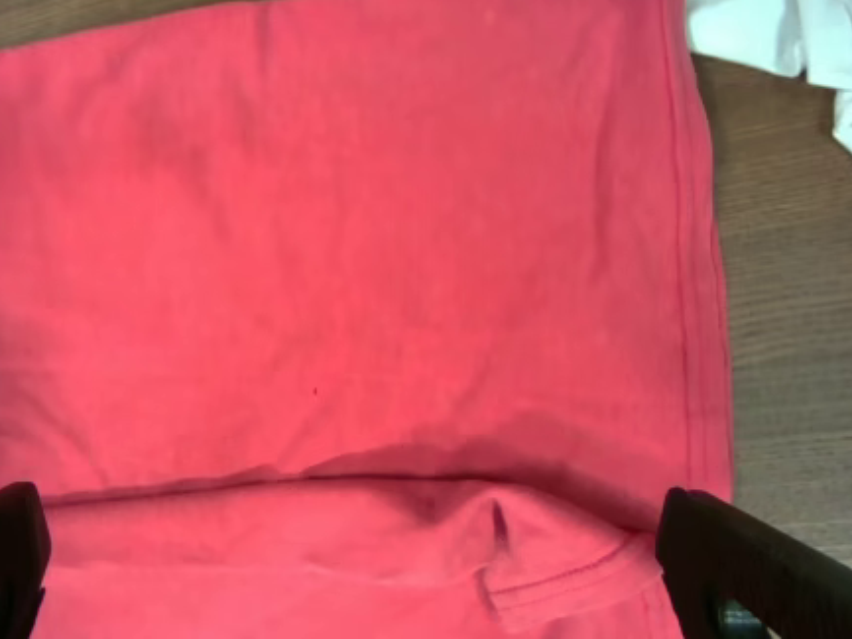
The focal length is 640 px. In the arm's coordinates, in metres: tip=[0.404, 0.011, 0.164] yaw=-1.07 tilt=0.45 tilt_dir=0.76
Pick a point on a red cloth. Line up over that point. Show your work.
Red cloth: at (246, 266)
Going straight down, the gripper lands at: (417, 368)
Error right in the image ≈ -0.074 m
Error up in the image ≈ 0.043 m
Image right, in the arm's axes = (cos(yaw), sin(yaw)) = (cos(-1.07), sin(-1.07)) = (0.480, -0.877)
Image up, in the arm's axes = (-sin(yaw), cos(yaw)) = (0.877, 0.480)
Move = error right · image right + error up · image up = -0.074 · (0.480, -0.877) + 0.043 · (0.877, 0.480) = (0.002, 0.086) m
Goal = tip + move = (0.404, 0.011) + (0.002, 0.086) = (0.406, 0.097) m
Distance to move = √(0.002² + 0.086²) = 0.086 m
Lined up before the move (within 0.02 m)? 0.086 ≥ 0.02, so no
